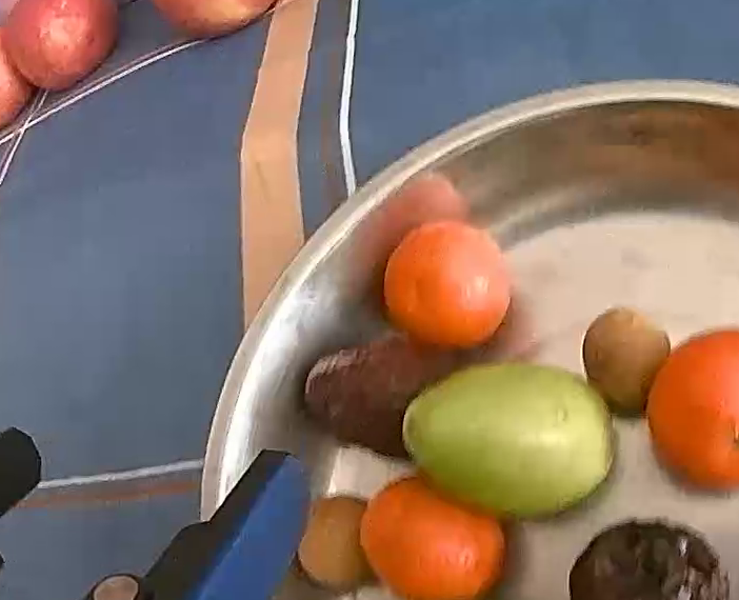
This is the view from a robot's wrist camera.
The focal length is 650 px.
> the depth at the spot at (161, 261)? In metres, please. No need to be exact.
The spot at (161, 261) sits about 0.26 m away.
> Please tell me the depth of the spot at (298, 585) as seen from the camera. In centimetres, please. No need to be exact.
Depth: 17 cm.
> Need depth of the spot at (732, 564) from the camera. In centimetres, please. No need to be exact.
14 cm from the camera.
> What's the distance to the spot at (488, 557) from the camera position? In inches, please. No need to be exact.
6 in.
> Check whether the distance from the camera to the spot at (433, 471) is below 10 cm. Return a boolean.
False
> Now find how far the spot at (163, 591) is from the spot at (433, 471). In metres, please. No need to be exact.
About 0.08 m, straight-line.
